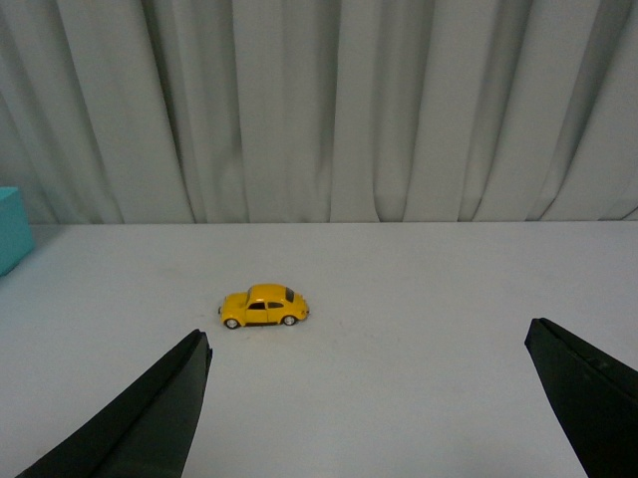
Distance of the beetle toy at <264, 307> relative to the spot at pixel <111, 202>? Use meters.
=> 0.374
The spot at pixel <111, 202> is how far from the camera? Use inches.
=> 25.7
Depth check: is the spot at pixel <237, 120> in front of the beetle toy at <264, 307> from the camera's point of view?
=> No.
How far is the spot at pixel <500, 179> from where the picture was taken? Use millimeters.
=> 618
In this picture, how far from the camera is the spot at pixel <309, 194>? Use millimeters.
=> 639
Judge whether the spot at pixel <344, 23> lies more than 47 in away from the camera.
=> No.
